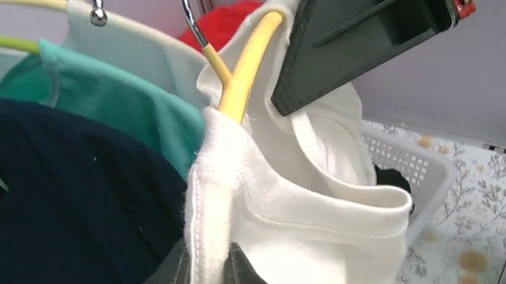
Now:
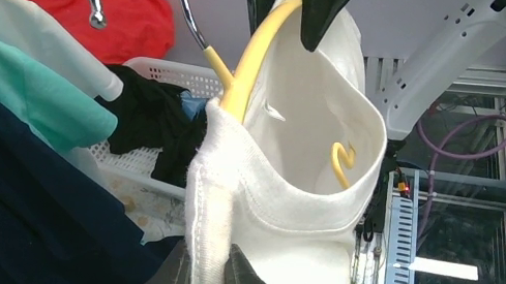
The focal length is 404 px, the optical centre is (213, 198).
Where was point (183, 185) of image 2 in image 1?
hidden
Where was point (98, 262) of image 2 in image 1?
out of view
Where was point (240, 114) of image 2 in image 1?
moved
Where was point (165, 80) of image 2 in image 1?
hidden
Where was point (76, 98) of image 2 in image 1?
hidden
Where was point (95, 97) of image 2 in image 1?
hidden
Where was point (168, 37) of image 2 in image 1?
hidden
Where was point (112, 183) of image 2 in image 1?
hidden
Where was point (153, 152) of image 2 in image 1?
hidden
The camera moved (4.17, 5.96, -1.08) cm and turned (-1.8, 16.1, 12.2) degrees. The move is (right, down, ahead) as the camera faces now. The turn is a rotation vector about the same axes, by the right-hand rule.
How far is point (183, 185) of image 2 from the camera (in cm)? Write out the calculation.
Same point in image 1: hidden, so can't triangulate
Depth ≈ 70.4 cm
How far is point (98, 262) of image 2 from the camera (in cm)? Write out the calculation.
Same point in image 1: out of view, so can't triangulate
Depth ≈ 53.6 cm
